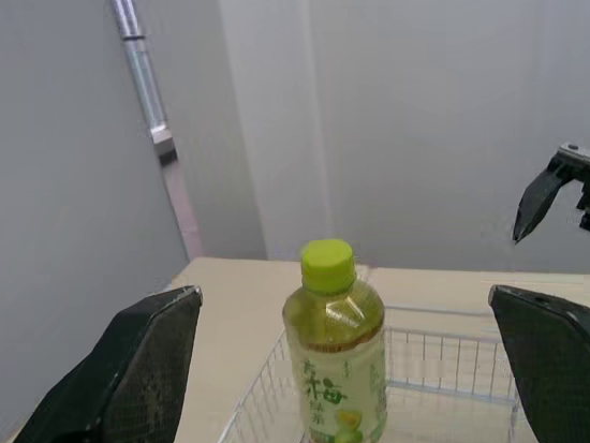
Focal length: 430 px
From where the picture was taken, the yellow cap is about 22.7 centimeters away.
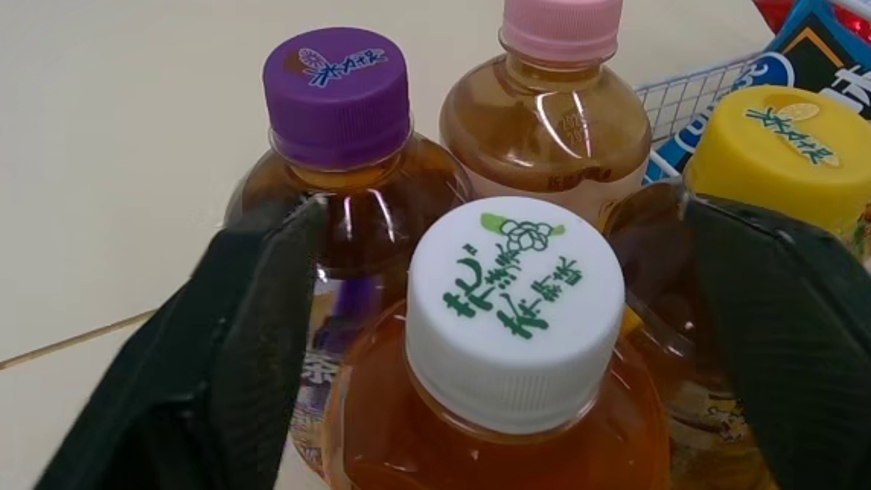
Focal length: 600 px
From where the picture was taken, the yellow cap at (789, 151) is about 10.0 centimeters away.
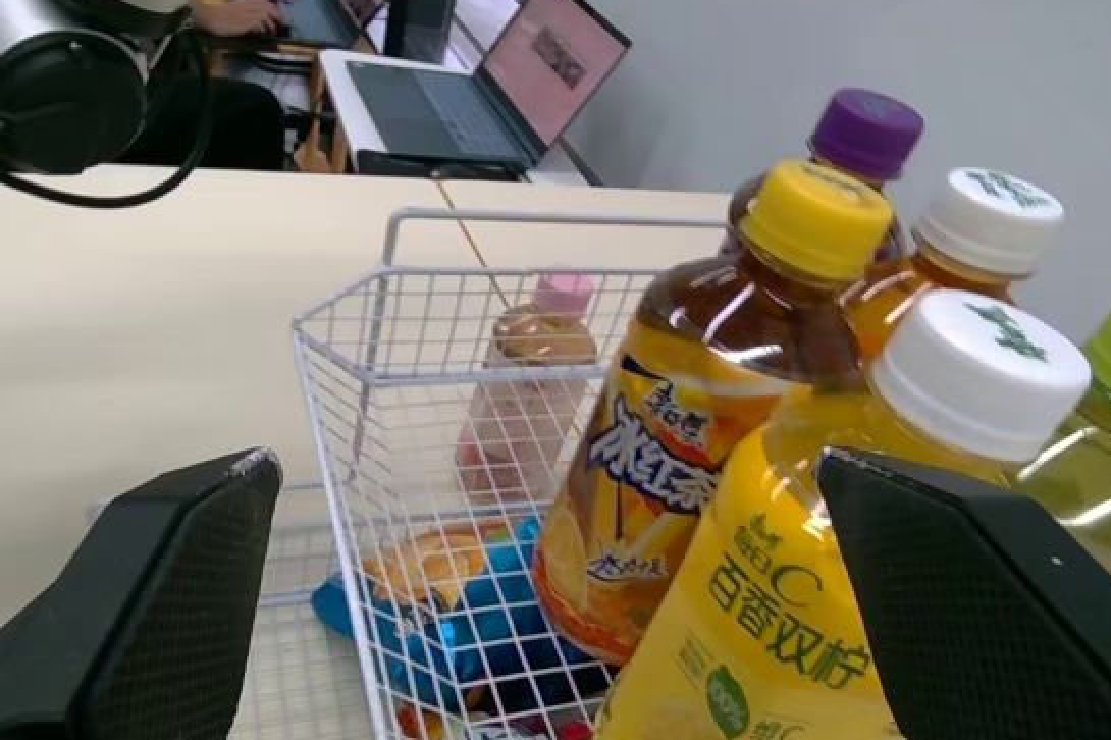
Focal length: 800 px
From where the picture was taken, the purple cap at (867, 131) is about 24.0 centimeters away.
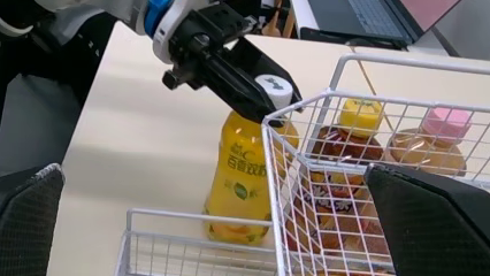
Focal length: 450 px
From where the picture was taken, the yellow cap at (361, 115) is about 32.8 centimeters away.
